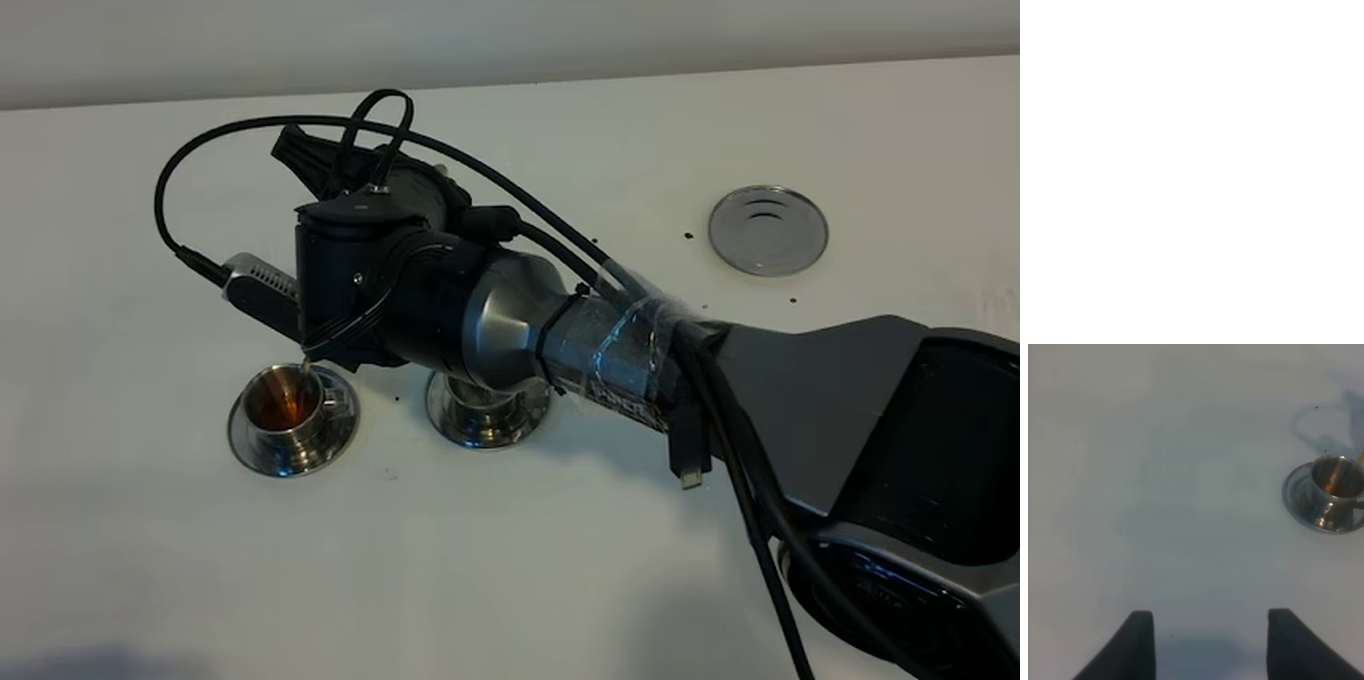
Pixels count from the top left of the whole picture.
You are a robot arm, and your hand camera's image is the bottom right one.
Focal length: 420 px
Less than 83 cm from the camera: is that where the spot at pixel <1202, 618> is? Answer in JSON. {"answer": true}
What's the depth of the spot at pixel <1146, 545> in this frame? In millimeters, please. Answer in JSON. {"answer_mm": 396}
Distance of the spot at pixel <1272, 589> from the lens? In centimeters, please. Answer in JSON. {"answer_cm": 37.2}
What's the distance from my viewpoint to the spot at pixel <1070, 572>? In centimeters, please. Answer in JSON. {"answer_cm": 37.7}
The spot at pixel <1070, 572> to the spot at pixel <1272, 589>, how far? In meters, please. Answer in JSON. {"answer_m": 0.179}
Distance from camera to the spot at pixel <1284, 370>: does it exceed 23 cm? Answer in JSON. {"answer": true}
